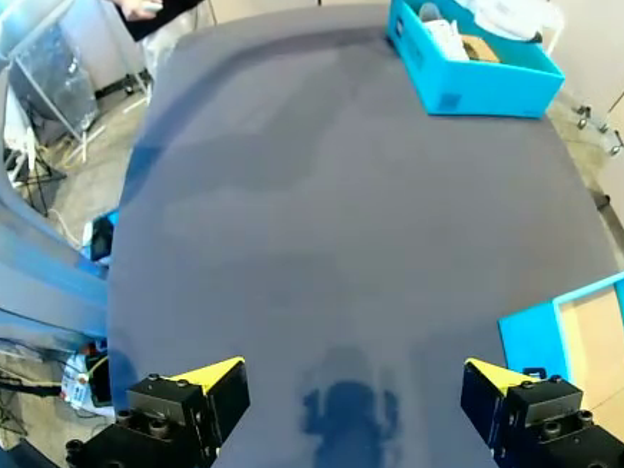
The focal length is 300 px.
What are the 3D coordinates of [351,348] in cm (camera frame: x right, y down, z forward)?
(5.1, 15.4, 38.4)

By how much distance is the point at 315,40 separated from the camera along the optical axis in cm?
68.5

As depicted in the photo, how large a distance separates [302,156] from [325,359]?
336 mm

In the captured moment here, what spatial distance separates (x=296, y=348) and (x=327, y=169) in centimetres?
29.1

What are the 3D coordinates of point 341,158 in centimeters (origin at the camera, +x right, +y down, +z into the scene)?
(4.8, -13.2, 51.0)

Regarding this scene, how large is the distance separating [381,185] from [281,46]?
509 millimetres

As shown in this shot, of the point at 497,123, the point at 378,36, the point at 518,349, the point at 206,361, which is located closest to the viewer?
the point at 518,349

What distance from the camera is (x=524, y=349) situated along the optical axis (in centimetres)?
29.9

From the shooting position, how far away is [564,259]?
1.282 feet

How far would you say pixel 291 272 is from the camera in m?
0.44

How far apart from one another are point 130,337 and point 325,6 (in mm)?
1038

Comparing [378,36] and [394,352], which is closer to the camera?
[394,352]

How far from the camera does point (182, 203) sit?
0.51 m

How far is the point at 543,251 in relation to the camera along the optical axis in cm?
40.3

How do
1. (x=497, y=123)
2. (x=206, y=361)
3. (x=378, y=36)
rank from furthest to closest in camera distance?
1. (x=378, y=36)
2. (x=497, y=123)
3. (x=206, y=361)

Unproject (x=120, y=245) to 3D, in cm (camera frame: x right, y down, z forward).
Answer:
(-36.7, 1.5, 49.2)

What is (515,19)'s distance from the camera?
1.243 ft

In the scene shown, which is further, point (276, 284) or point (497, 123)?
point (497, 123)

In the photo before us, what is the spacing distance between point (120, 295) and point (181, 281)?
135mm

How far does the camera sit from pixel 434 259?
0.42m

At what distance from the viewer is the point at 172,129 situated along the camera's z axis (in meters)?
0.60

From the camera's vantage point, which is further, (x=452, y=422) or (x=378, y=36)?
(x=378, y=36)

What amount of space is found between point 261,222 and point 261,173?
9.5 centimetres
